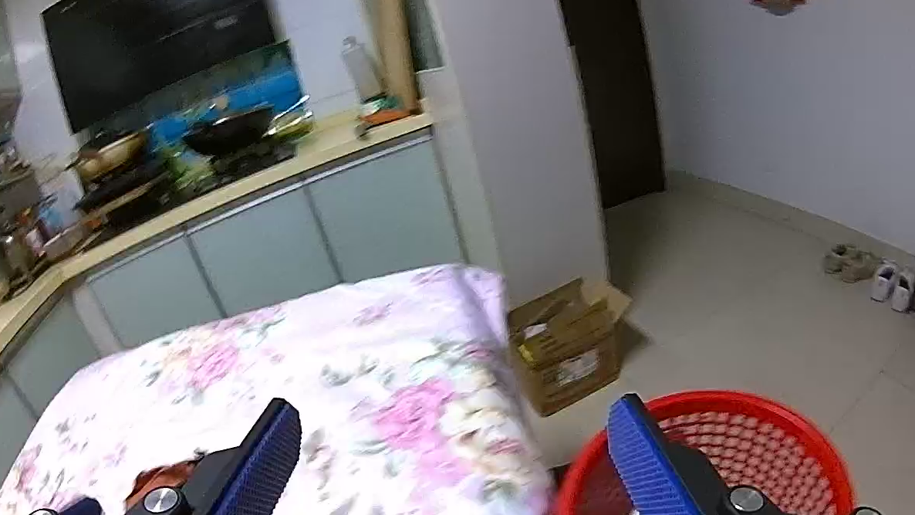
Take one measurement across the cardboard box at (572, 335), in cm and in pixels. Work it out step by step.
True span: about 29.9 cm
Endpoints: (551, 292), (597, 388)
Span in the image = sqrt((597 - 551)^2 + (388 - 292)^2) = 106 px
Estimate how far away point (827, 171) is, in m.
1.436
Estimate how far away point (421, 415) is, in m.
0.370
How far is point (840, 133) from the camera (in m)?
1.298
